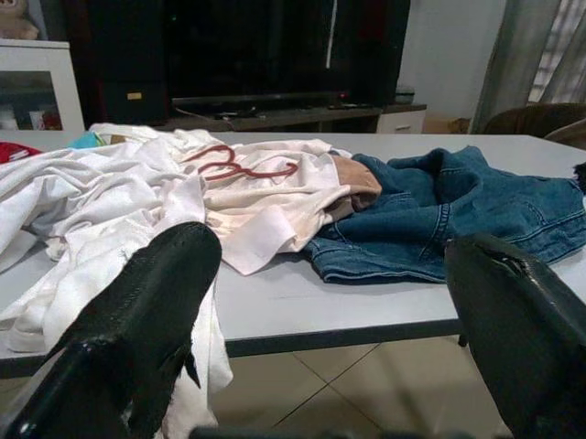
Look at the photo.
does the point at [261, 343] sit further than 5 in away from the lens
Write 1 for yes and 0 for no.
1
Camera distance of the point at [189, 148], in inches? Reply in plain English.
Seen from the camera, the point at [189, 148] lies at a depth of 26.7 in.
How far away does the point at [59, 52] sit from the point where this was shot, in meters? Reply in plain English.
The distance from the camera to the point at [59, 52] is 1.161 m.
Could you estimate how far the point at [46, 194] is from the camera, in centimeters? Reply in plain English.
The z-distance from the camera to the point at [46, 194] is 34.6 cm.
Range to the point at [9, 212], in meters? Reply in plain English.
The z-distance from the camera to the point at [9, 212] is 0.323 m.
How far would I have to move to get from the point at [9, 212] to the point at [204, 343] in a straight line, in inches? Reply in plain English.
The straight-line distance between the point at [9, 212] and the point at [204, 343] is 8.8 in.
